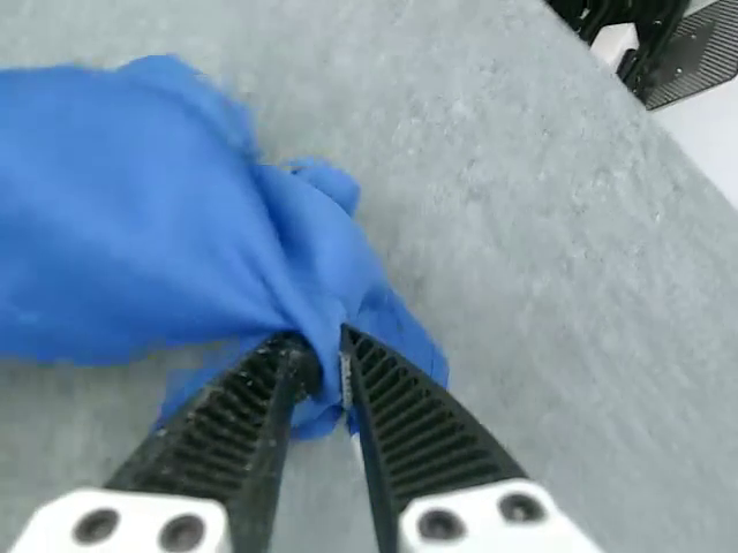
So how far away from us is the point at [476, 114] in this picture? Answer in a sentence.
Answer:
I'd estimate 34.2cm.
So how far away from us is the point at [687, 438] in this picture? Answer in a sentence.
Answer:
I'd estimate 38.0cm.
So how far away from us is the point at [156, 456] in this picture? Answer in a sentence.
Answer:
I'd estimate 8.7cm.
